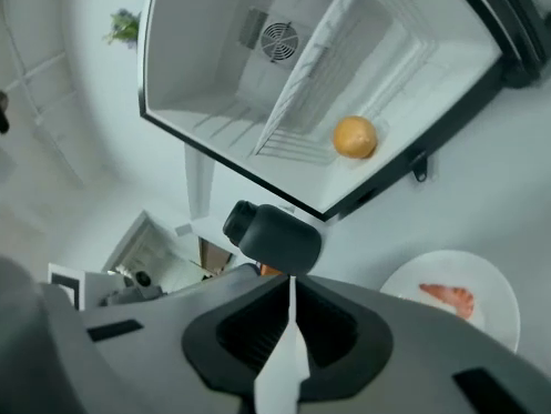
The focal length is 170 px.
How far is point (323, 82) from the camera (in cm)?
34.3
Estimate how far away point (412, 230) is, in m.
0.19
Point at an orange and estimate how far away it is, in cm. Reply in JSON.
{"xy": [354, 137], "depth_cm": 23.4}
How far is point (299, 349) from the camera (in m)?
0.25
